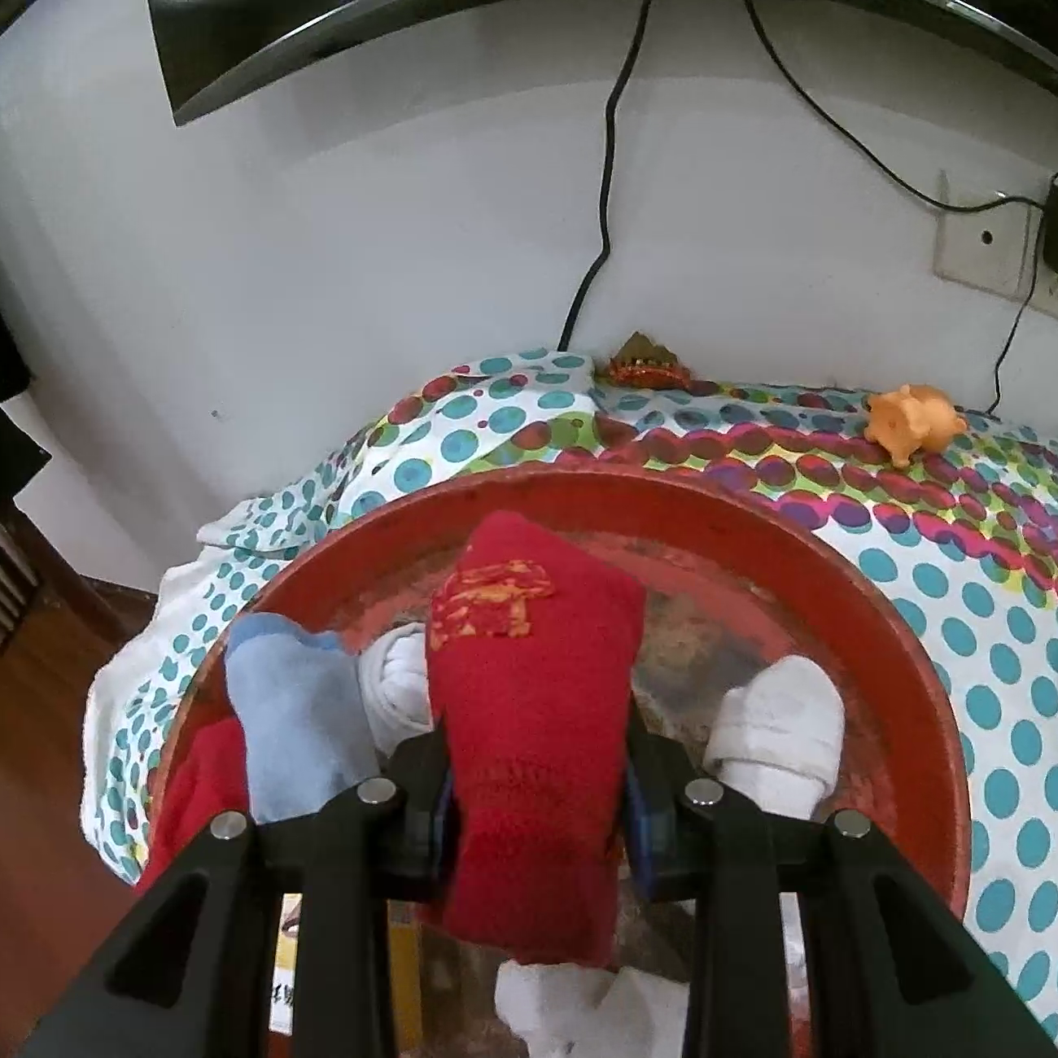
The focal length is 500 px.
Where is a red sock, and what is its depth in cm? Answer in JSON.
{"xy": [535, 630], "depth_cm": 9.9}
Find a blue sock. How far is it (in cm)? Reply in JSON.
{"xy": [291, 681], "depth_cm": 14.7}
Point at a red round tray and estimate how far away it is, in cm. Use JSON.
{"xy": [743, 589], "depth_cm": 22.9}
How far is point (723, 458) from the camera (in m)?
0.296
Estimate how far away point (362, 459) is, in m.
0.349
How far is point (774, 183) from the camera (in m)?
0.234
